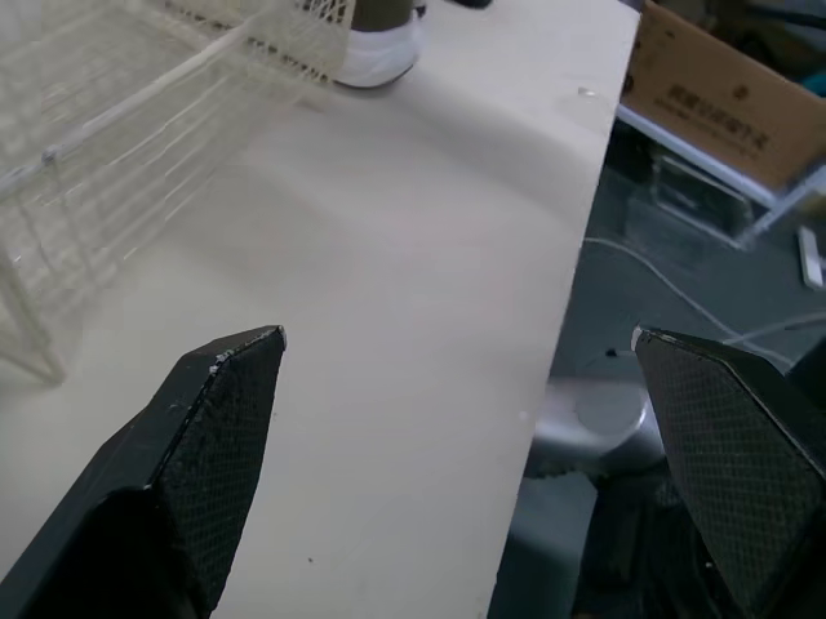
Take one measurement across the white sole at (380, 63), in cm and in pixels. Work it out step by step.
Actual size ≈ 3.5 cm
Edge pixels: (372, 33), (386, 82)
Size in the image = √((386 - 372)² + (82 - 33)²) = 51 px
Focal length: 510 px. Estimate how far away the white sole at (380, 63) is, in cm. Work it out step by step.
Depth = focal length · actual size / size in the image = 510 · 3.5 / 51 = 35.0 cm
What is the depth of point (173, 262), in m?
0.261
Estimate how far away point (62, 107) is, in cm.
29.0
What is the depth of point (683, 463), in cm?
8.5
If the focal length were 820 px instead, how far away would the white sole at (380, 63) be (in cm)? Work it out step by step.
Depth = focal length · actual size / size in the image = 820 · 3.5 / 51 = 56.3 cm
